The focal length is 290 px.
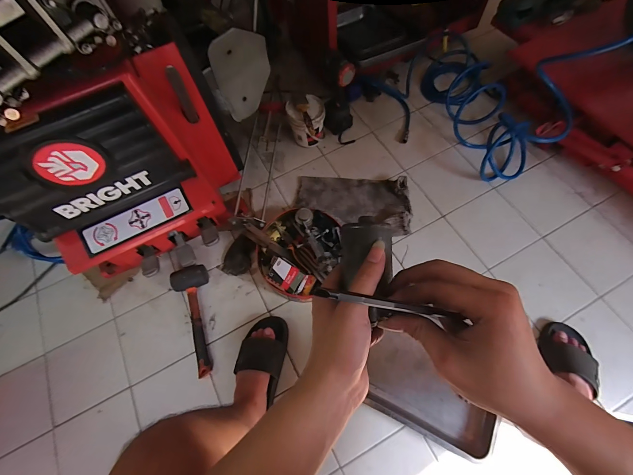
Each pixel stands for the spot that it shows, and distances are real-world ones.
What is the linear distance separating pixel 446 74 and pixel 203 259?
1114 mm

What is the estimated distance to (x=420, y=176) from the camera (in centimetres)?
96.5

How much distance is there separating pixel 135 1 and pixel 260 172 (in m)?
0.519

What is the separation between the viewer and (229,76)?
751mm

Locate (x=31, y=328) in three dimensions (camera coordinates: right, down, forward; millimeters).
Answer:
(-807, 258, 828)

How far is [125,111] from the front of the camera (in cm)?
50.2

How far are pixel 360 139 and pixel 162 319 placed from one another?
0.849m

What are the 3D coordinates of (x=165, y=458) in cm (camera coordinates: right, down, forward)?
(-14.1, 20.7, 27.3)

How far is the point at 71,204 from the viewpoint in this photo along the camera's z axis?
58.0 cm

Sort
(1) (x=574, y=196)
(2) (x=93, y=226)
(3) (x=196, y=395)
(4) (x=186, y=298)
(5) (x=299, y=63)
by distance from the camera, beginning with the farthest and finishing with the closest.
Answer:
1. (5) (x=299, y=63)
2. (1) (x=574, y=196)
3. (4) (x=186, y=298)
4. (3) (x=196, y=395)
5. (2) (x=93, y=226)

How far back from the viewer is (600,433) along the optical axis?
193 millimetres

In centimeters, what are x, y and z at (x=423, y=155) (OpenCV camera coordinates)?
(36.7, -28.1, 100.0)

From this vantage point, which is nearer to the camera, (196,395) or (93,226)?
(93,226)

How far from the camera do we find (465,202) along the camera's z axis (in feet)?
3.012

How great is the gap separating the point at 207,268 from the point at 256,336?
260 mm

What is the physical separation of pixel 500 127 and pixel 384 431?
86.4 cm

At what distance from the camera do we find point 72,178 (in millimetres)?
545

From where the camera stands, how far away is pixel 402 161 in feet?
3.243

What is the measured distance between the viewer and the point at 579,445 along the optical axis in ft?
0.636

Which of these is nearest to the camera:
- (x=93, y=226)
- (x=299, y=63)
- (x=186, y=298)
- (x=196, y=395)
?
(x=93, y=226)

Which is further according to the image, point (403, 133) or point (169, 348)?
point (403, 133)

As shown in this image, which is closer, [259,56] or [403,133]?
[259,56]

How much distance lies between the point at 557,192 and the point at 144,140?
117.3cm
